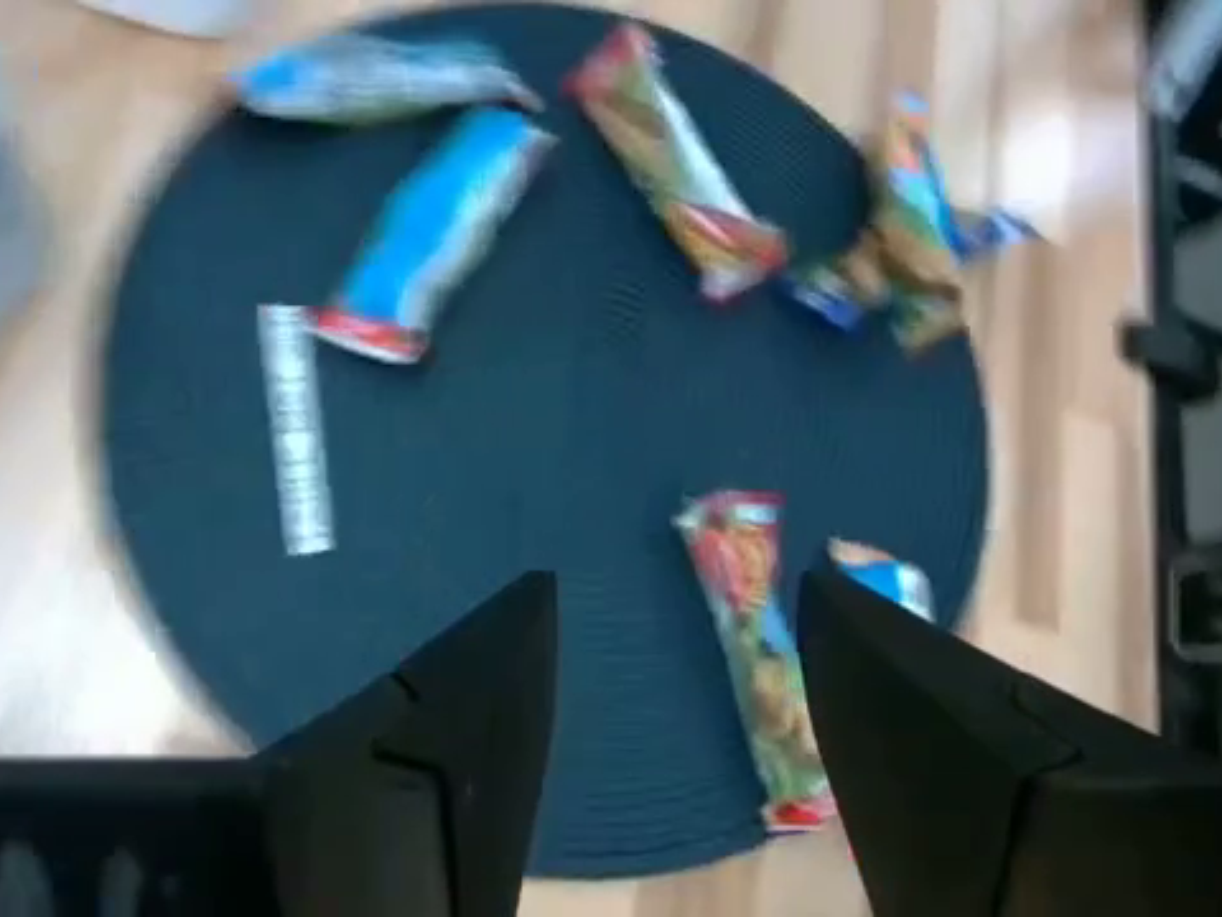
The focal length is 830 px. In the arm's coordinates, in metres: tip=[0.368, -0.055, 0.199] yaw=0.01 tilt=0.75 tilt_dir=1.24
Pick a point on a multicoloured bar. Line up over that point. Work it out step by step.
Multicoloured bar: pixel (752, 648)
Where the gripper would land: (473, 709)
Offset right in the image ≈ 0.101 m
Offset up in the image ≈ 0.022 m
Image right, in the arm's axes = (cos(yaw), sin(yaw)) = (cos(0.01), sin(0.01)) = (1.000, 0.010)
Image up, in the arm's axes = (-sin(yaw), cos(yaw)) = (-0.010, 1.000)
Move = offset right × image right + offset up × image up = 0.101 × (1.000, 0.010) + 0.022 × (-0.010, 1.000) = (0.101, 0.023) m
New position = tip + move = (0.368, -0.055) + (0.101, 0.023) = (0.469, -0.032) m
Distance to move = √(0.101² + 0.023²) = 0.104 m
Lined up to begin with (within 0.02 m)? 0.104 ≥ 0.02, so no
